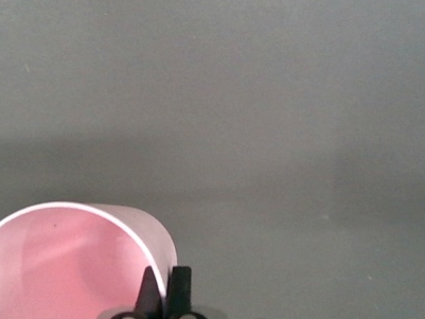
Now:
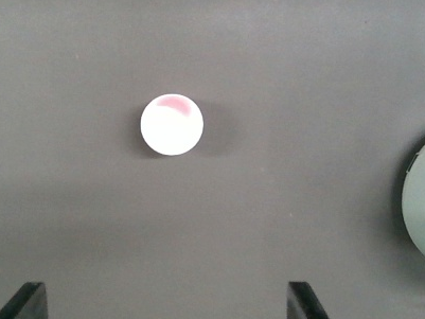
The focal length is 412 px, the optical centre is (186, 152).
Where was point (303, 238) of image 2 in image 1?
[389, 309]
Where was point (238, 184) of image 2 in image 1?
[291, 241]
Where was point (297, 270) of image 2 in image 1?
out of view
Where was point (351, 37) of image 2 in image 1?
out of view
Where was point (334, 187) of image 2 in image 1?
out of view
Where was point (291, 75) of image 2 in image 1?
[370, 72]
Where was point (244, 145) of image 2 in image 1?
[297, 184]
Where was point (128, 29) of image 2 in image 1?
[104, 17]
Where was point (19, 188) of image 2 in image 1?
out of view
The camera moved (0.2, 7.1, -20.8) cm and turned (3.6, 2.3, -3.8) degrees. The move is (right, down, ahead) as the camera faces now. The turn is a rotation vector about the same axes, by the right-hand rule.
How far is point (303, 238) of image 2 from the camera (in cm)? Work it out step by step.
In image 1: (389, 309)
Lens distortion: small
Corrected for the turn = (389, 309) rotated by (-3.6, -2.3, 3.8) degrees = (362, 349)
Disparity in y = 349 - 238 = 111 px
Pixels from centre = 349 - 152 = 197 px
Depth = (focal length * move down - pixels from centre * move ahead) / disparity = (412 * 7.1 - 197 * (-20.8)) / 111 = (2925.2 - (-4097.6)) / 111 = 7022.8 / 111 = 63.3 cm
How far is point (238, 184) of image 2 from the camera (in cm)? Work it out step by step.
In image 1: (291, 241)
Lens distortion: small
Corrected for the turn = (291, 241) rotated by (-3.6, -2.3, 3.8) degrees = (268, 274)
Disparity in y = 274 - 184 = 90 px
Pixels from centre = 274 - 152 = 122 px
Depth = (focal length * move down - pixels from centre * move ahead) / disparity = (412 * 7.1 - 122 * (-20.8)) / 90 = (2925.2 - (-2537.6)) / 90 = 5462.8 / 90 = 60.7 cm
